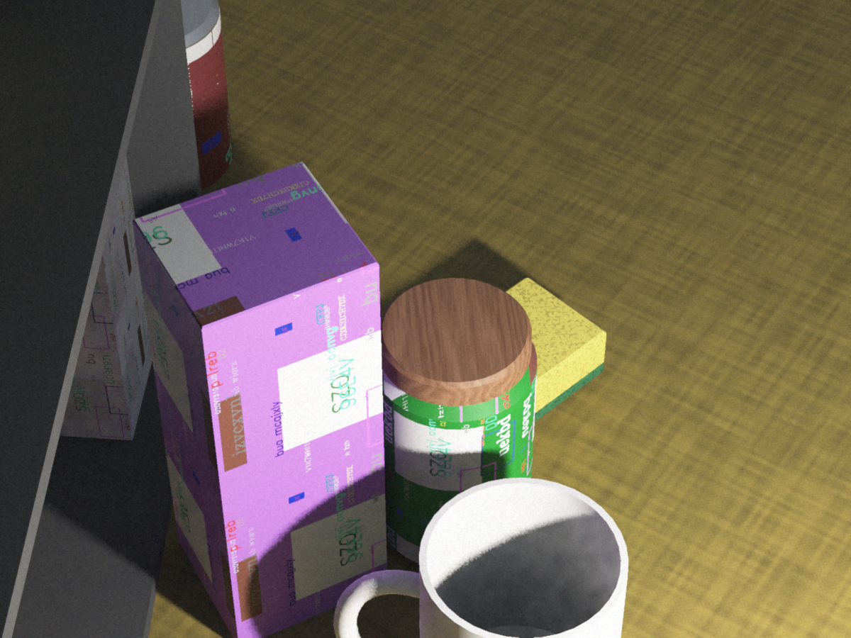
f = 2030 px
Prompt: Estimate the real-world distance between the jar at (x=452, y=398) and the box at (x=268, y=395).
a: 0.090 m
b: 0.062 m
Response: a

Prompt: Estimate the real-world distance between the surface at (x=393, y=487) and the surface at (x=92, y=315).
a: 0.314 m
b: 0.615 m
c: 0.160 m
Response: c

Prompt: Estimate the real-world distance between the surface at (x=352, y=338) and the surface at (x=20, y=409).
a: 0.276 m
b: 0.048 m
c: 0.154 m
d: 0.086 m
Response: c

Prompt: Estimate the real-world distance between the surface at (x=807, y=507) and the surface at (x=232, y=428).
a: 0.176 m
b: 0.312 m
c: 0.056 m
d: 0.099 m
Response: b

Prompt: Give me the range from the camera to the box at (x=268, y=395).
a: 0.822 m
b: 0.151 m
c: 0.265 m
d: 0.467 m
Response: a

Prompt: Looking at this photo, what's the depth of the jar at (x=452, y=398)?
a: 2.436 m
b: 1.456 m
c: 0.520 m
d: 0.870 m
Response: d

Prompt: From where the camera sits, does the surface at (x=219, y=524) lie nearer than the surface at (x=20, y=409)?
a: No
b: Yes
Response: a

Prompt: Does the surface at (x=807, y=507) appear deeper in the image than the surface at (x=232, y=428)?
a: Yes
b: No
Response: a

